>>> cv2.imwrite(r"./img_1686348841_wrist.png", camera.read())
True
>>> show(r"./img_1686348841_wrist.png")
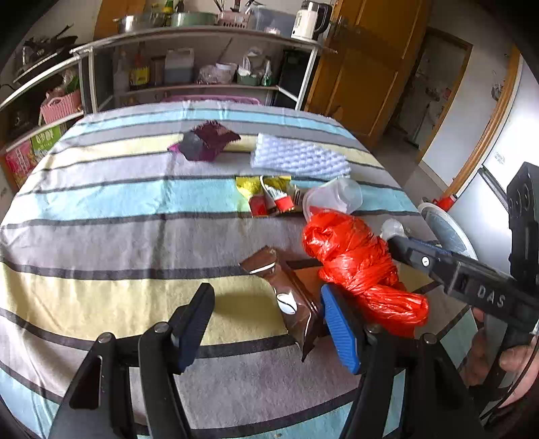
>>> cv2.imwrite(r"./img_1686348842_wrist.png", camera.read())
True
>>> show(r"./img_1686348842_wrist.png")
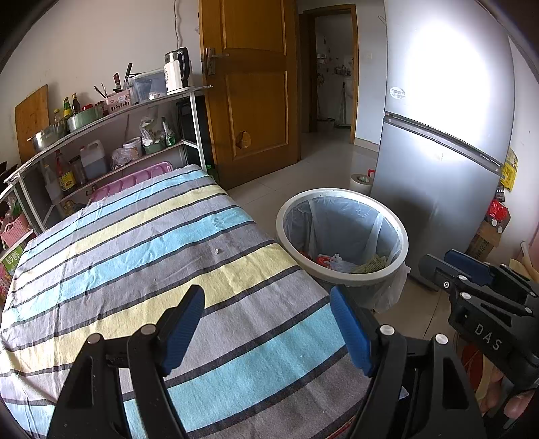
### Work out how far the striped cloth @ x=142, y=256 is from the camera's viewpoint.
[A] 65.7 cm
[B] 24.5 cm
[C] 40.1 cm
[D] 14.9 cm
[B] 24.5 cm

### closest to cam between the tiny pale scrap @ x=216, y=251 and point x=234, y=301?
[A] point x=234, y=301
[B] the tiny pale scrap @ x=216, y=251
[A] point x=234, y=301

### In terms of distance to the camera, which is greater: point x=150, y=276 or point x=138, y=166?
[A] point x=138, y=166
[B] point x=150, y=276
[A] point x=138, y=166

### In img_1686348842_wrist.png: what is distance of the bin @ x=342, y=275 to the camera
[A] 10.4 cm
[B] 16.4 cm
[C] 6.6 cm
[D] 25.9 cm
[D] 25.9 cm

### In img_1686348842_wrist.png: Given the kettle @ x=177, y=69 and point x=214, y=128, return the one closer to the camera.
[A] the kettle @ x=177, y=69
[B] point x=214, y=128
[A] the kettle @ x=177, y=69

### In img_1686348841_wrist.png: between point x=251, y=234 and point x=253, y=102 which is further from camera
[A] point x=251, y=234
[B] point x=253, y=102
[B] point x=253, y=102

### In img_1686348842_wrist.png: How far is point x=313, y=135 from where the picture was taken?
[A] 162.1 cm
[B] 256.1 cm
[B] 256.1 cm

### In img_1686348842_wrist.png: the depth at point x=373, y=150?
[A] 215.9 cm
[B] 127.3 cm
[A] 215.9 cm

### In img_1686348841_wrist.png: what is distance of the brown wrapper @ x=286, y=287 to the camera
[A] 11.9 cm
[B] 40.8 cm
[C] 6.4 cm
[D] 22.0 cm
[A] 11.9 cm

